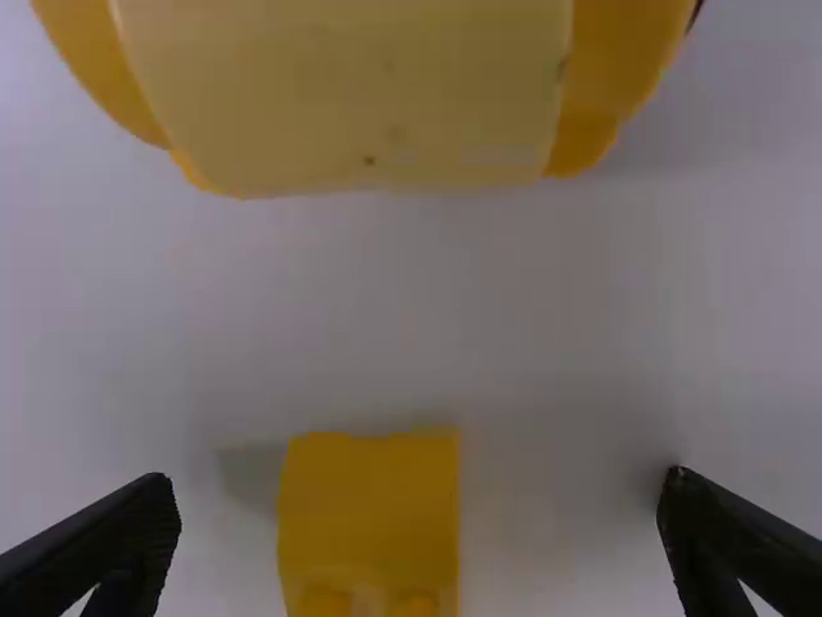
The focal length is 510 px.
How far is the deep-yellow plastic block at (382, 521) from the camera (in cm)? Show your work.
Physical size: about 3.0 cm
Edges: (278, 521), (459, 521)
Size in pixels = 459 - 278 = 181 px
Distance = focal length * physical size / size in pixels = 510 * 3.0 / 181 = 8.5 cm
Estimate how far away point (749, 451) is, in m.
0.090
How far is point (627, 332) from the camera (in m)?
0.082
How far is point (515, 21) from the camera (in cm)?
3.2
